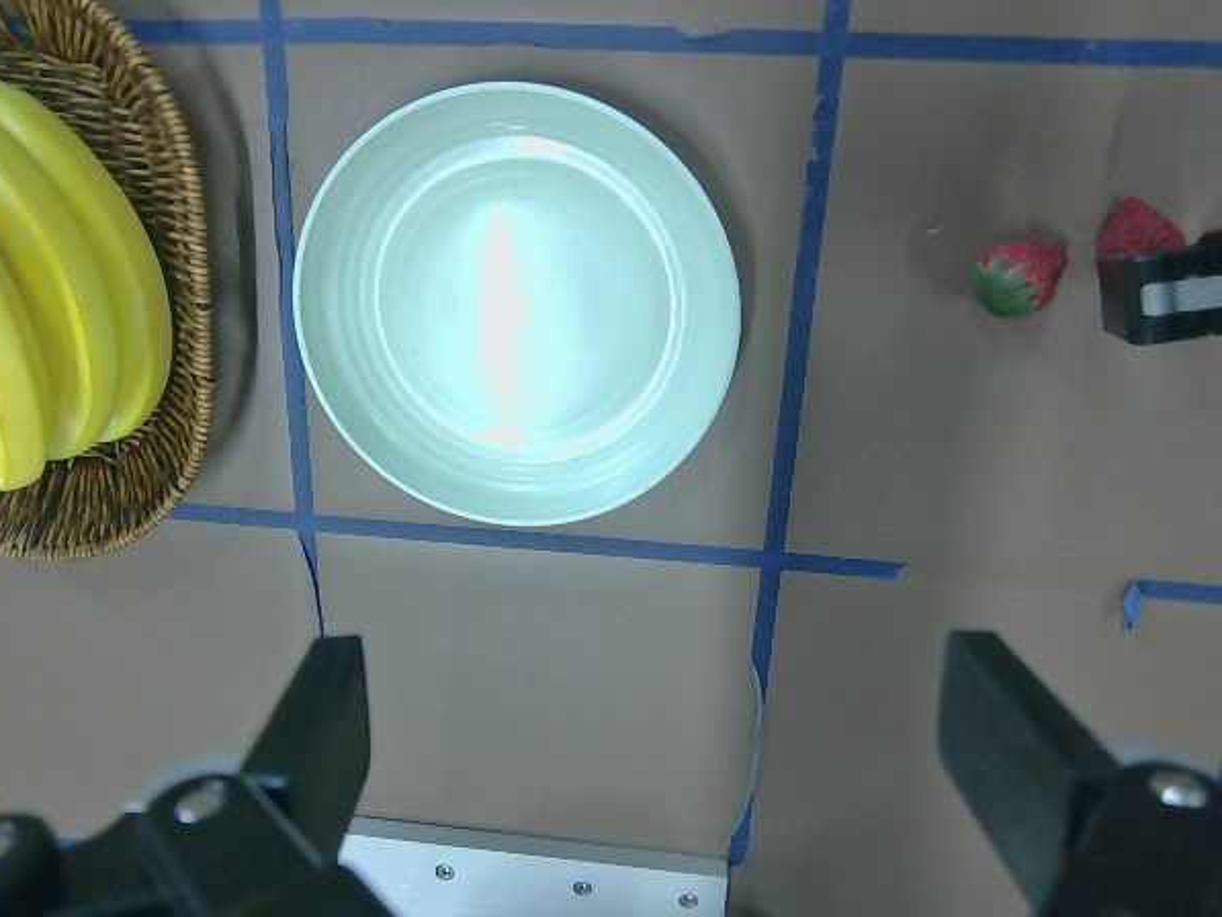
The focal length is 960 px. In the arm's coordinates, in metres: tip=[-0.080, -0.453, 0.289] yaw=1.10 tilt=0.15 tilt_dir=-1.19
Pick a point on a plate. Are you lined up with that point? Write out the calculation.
Plate: at (518, 291)
Spot straight below the gripper: (685, 312)
Gap right in the image ≈ -0.076 m
Gap up in the image ≈ 0.008 m
Image right, in the arm's axes = (cos(yaw), sin(yaw)) = (cos(1.10), sin(1.10)) = (0.454, 0.891)
Image up, in the arm's axes = (-sin(yaw), cos(yaw)) = (-0.891, 0.454)
Move = gap right × image right + gap up × image up = -0.076 × (0.454, 0.891) + 0.008 × (-0.891, 0.454) = (-0.042, -0.064) m
Goal = tip + move = (-0.080, -0.453) + (-0.042, -0.064) = (-0.122, -0.517) m
Length of the move = √((-0.042)² + (-0.064)²) = 0.077 m
Lined up (within 0.02 m)? 0.077 ≥ 0.02, so no
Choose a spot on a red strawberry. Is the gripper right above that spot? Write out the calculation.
Red strawberry: at (1020, 273)
Spot straight below the gripper: (685, 312)
Gap right in the image ≈ 0.134 m
Gap up in the image ≈ 0.020 m
Image right, in the arm's axes = (cos(yaw), sin(yaw)) = (cos(1.10), sin(1.10)) = (0.454, 0.891)
Image up, in the arm's axes = (-sin(yaw), cos(yaw)) = (-0.891, 0.454)
Move = gap right × image right + gap up × image up = 0.134 × (0.454, 0.891) + 0.020 × (-0.891, 0.454) = (0.043, 0.128) m
Goal = tip + move = (-0.080, -0.453) + (0.043, 0.128) = (-0.037, -0.325) m
Length of the move = √(0.043² + 0.128²) = 0.135 m
Lined up (within 0.02 m)? 0.135 ≥ 0.02, so no
